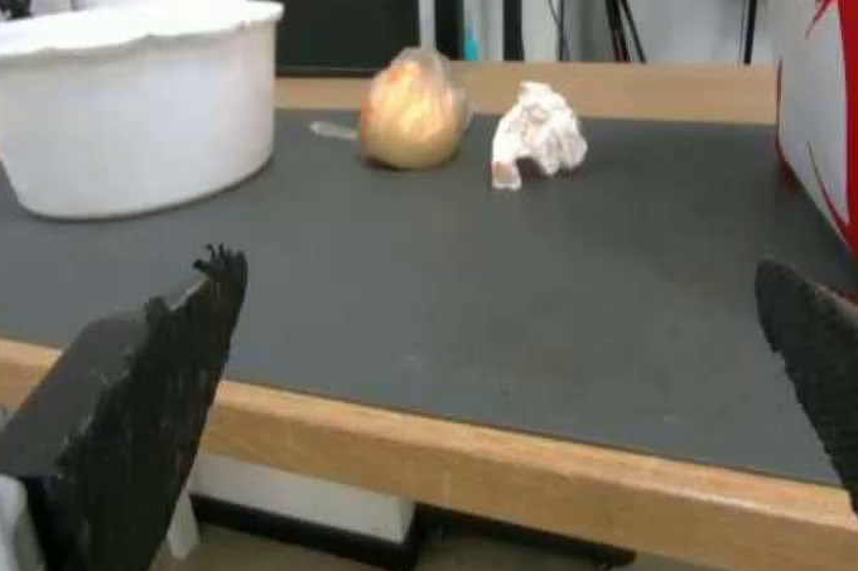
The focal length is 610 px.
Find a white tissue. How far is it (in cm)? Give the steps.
Pixel: (541, 131)
Endpoints: (492, 145), (575, 116)
Span in pixels = √((575 − 492)² + (145 − 116)²) = 88 px
Real span ≈ 6.7 cm
Depth = focal length × real span / span in pixels = 610 × 6.7 / 88 = 46.4 cm
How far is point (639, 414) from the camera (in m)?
0.255
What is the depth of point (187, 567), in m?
1.268
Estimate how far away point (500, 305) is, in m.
0.325
